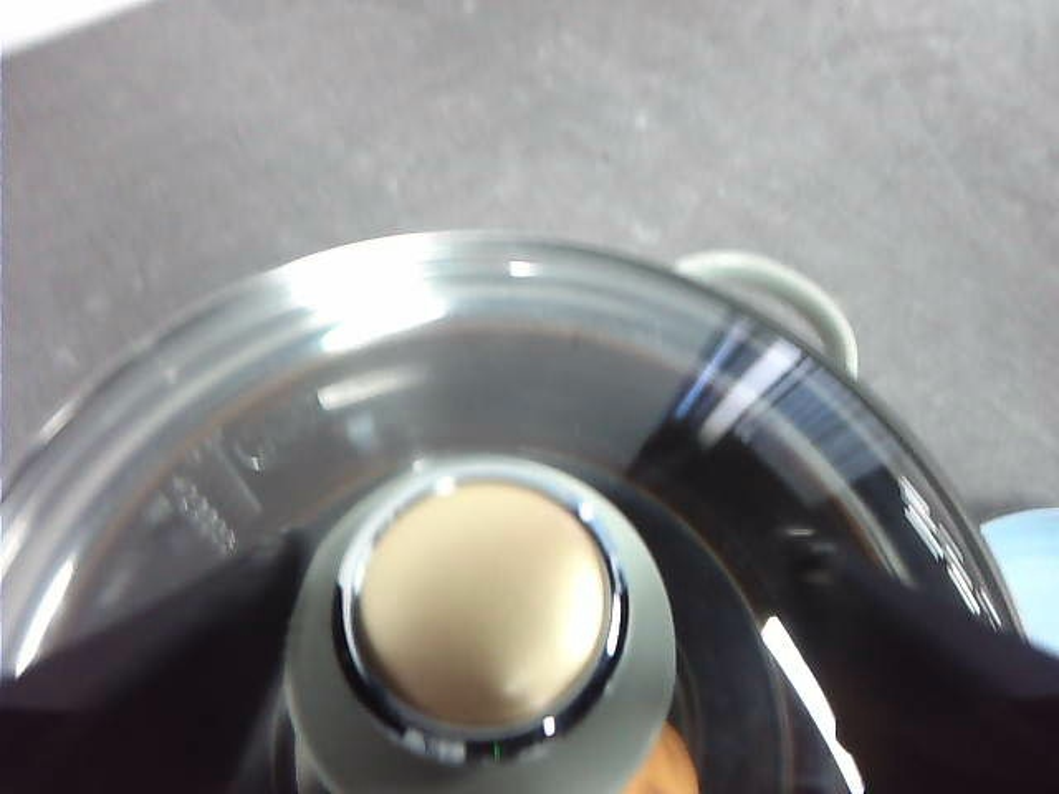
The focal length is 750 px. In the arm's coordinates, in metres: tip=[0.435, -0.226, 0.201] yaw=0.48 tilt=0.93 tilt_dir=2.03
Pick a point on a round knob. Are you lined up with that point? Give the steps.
Round knob: pixel (483, 607)
Where the gripper would land, going straight down: (541, 549)
Error right in the picture ≈ -0.009 m
Error up in the picture ≈ -0.013 m
Picture right, in the arm's axes = (cos(yaw), sin(yaw)) = (cos(0.48), sin(0.48)) = (0.887, 0.462)
Picture up, in the arm's axes = (-sin(yaw), cos(yaw)) = (-0.462, 0.887)
Move = error right × picture right + error up × picture up = -0.009 × (0.887, 0.462) + (-0.013) × (-0.462, 0.887) = (-0.002, -0.016) m
New position = tip + move = (0.435, -0.226) + (-0.002, -0.016) = (0.433, -0.242) m
Length of the move = √((-0.002)² + (-0.016)²) = 0.016 m
Lined up (within 0.02 m)? 0.016 < 0.02, so yes
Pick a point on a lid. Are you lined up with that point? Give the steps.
Lid: pixel (414, 404)
Where the gripper would land, going straight down: (541, 549)
Error right in the picture ≈ -0.036 m
Error up in the picture ≈ 0.070 m
Picture right, in the arm's axes = (cos(yaw), sin(yaw)) = (cos(0.48), sin(0.48)) = (0.887, 0.462)
Picture up, in the arm's axes = (-sin(yaw), cos(yaw)) = (-0.462, 0.887)
Move = error right × picture right + error up × picture up = -0.036 × (0.887, 0.462) + 0.070 × (-0.462, 0.887) = (-0.064, 0.045) m
New position = tip + move = (0.435, -0.226) + (-0.064, 0.045) = (0.371, -0.181) m
Length of the move = √((-0.064)² + 0.045²) = 0.078 m
Lined up (within 0.02 m)? 0.078 ≥ 0.02, so no
